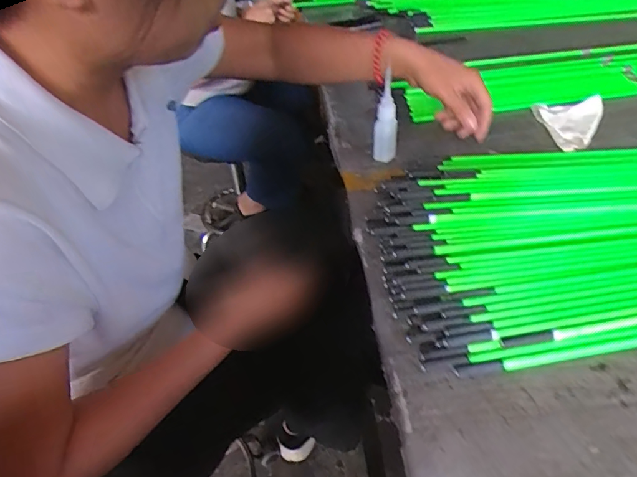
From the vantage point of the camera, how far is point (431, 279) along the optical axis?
0.41 meters

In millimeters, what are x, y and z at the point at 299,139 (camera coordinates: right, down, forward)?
(-59, -306, 1415)

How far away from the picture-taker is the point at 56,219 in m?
0.32

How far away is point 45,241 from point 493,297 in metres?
0.35

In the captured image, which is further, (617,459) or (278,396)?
(278,396)

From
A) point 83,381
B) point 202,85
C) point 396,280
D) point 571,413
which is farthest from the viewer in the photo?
point 202,85

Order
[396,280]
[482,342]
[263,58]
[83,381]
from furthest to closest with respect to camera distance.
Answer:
[263,58], [83,381], [396,280], [482,342]

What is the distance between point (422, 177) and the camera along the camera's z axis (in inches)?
20.56

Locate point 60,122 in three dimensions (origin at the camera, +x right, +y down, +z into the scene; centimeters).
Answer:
(-19.4, -8.7, 34.3)

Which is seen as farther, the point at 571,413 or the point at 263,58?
the point at 263,58

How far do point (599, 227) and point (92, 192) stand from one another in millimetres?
471

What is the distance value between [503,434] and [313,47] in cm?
67.5

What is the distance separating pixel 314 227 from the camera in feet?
6.33

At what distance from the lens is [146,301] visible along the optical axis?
1.594 ft

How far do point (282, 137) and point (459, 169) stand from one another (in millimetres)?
919

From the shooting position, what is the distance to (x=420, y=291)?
0.41 meters

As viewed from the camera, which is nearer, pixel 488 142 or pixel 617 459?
pixel 617 459

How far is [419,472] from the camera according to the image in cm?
30.0

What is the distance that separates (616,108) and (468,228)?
0.40m

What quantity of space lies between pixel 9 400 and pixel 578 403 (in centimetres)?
42.6

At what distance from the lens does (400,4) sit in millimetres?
1133

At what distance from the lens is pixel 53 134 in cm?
33.3

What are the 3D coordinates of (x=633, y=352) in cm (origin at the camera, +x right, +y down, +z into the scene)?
(24.7, 9.0, 35.8)
